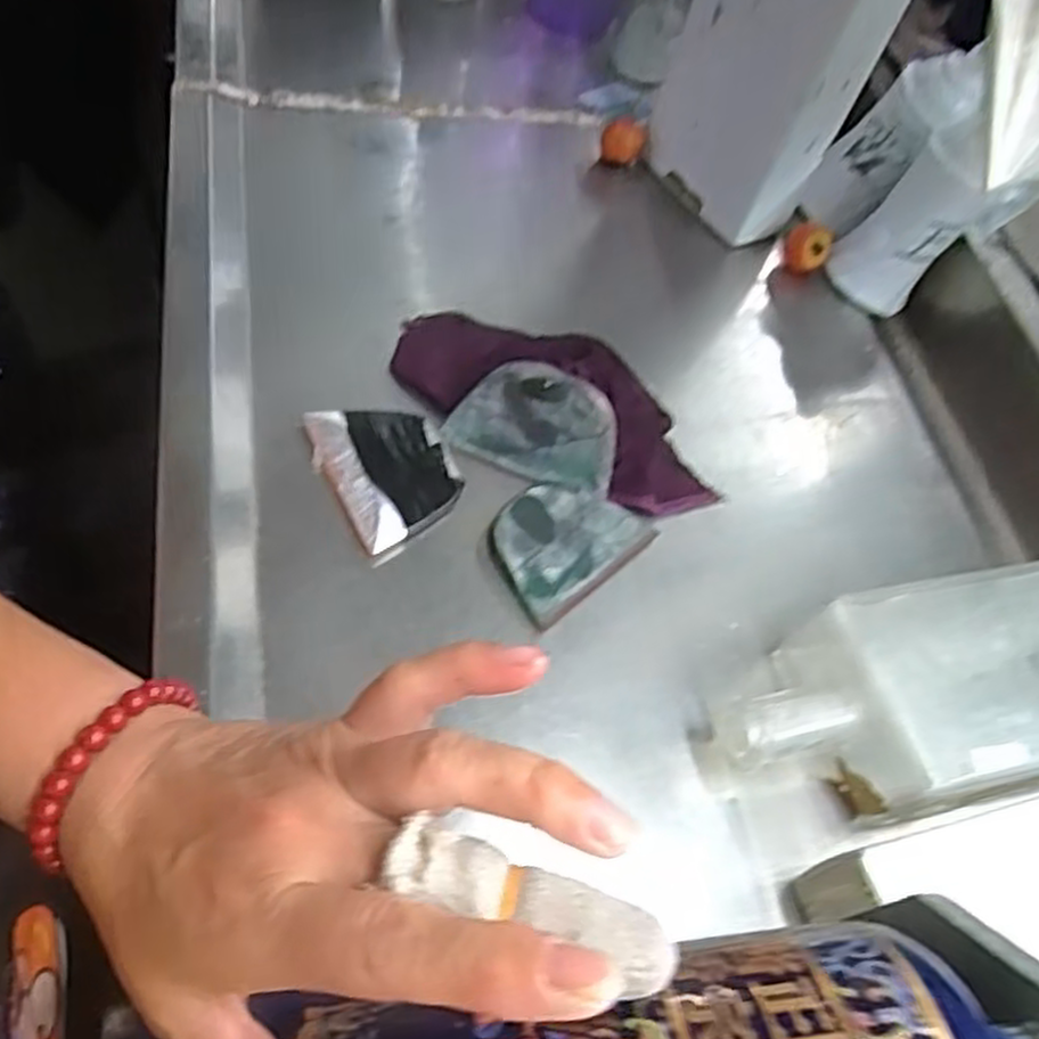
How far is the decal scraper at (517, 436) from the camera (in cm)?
43.3
